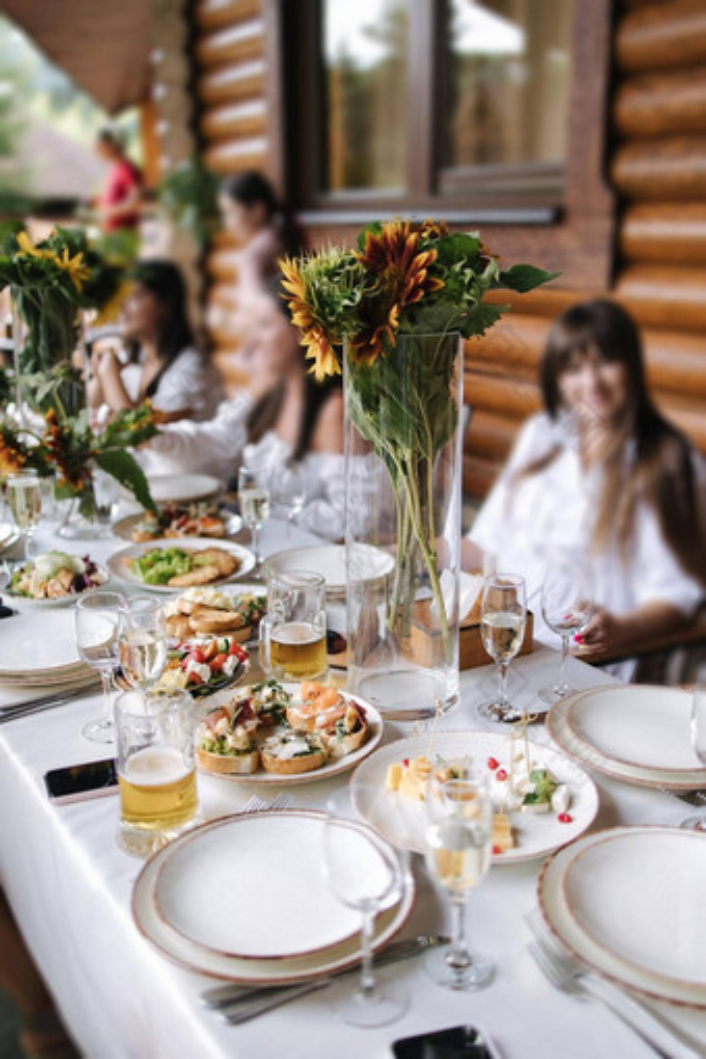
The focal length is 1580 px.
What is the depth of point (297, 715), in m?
1.825
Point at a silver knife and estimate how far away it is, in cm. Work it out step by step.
Pixel: (258, 991)
Opposite edges: (204, 1003), (449, 939)
Size in pixels = sqrt((449 - 204)**2 + (1003 - 939)**2) = 253 px
Real size ~ 22.8 cm
Depth = focal length * real size / size in pixels = 1580 * 22.8 / 253 = 142.4 cm
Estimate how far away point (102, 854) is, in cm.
163.1
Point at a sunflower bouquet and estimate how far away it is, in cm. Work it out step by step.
Pixel: (401, 366)
Opposite edges: (393, 221), (447, 661)
Size in pixels = sqrt((447 - 393)**2 + (661 - 221)**2) = 443 px
Real size ~ 52.0 cm
Depth = focal length * real size / size in pixels = 1580 * 52.0 / 443 = 185.5 cm
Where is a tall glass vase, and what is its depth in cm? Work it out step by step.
Pixel: (403, 524)
Opposite edges: (403, 719), (408, 337)
Size in pixels = sqrt((408 - 403)**2 + (719 - 337)**2) = 382 px
Real size ~ 47.0 cm
Depth = focal length * real size / size in pixels = 1580 * 47.0 / 382 = 194.4 cm
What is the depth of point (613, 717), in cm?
189.2
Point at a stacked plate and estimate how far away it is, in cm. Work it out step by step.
Pixel: (266, 904)
Opposite edges: (133, 895), (410, 906)
Size in pixels = sqrt((410 - 133)**2 + (906 - 895)**2) = 277 px
Real size ~ 26.4 cm
Depth = focal length * real size / size in pixels = 1580 * 26.4 / 277 = 150.6 cm
